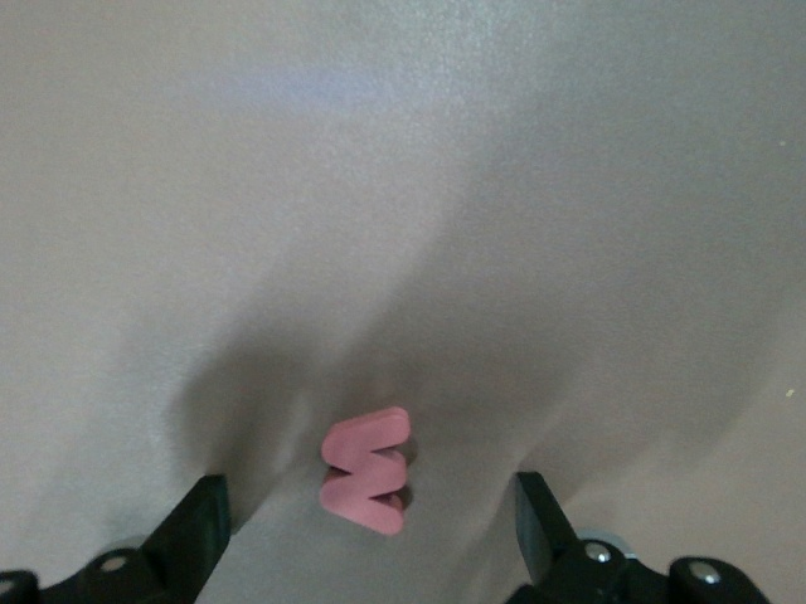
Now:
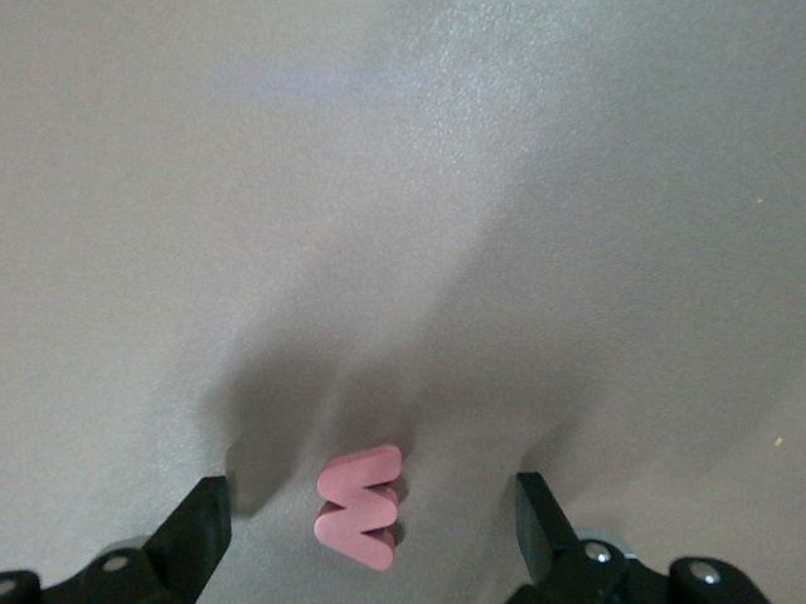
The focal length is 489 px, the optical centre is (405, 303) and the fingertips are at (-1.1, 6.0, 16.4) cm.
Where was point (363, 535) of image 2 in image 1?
[370, 500]
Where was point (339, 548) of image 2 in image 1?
[345, 514]
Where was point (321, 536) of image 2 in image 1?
[326, 503]
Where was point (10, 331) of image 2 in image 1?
out of view
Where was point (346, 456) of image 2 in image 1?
[350, 420]
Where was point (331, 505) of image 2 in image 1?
[336, 470]
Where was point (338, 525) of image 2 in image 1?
[343, 491]
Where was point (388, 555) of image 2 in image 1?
[397, 519]
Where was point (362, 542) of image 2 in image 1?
[369, 508]
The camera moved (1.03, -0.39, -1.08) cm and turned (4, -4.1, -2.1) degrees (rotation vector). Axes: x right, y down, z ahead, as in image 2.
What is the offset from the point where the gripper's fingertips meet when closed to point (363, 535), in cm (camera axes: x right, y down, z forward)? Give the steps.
Same point in image 1: (370, 500)
Lens distortion: small
Without the rotation = (370, 500) rotated by (-4, 4.1, 2.1) degrees = (396, 539)
Parallax in x = 396 - 363 = 33 px
Pixels from centre = 396 - 405 = -9 px
Depth = (focal length * move right - pixels from centre * move ahead) / parallax = (489 * 1.03 - (-9) * (-1.08)) / 33 = (503.67 - 9.72) / 33 = 493.95 / 33 = 15.0 cm
Right of the camera = (x - centre x) * depth / focal length = (363 - 405) * 15.0 / 489 = -1.3 cm
Down from the camera = (y - centre y) * depth / focal length = (535 - 303) * 15.0 / 489 = 7.1 cm
Offset = (right, down, depth) - fingertips = (-1.3, 7.1, 15.0) - (-1.1, 6.0, 16.4) = (-0.2, 1.1, -1.4) cm
Between the fingers? maybe
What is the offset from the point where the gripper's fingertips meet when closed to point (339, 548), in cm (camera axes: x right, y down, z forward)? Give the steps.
Same point in image 1: (345, 514)
Lens distortion: small
Without the rotation = (345, 514) rotated by (-4, 4.1, 2.1) degrees = (370, 552)
Parallax in x = 370 - 339 = 31 px
Pixels from centre = 370 - 405 = -35 px
Depth = (focal length * move right - pixels from centre * move ahead) / parallax = (489 * 1.03 - (-35) * (-1.08)) / 31 = (503.67 - 37.8) / 31 = 465.87 / 31 = 15.0 cm
Right of the camera = (x - centre x) * depth / focal length = (339 - 405) * 15.0 / 489 = -2.0 cm
Down from the camera = (y - centre y) * depth / focal length = (548 - 303) * 15.0 / 489 = 7.5 cm
Offset = (right, down, depth) - fingertips = (-2.0, 7.5, 15.0) - (-1.1, 6.0, 16.4) = (-0.9, 1.5, -1.4) cm
Between the fingers? maybe
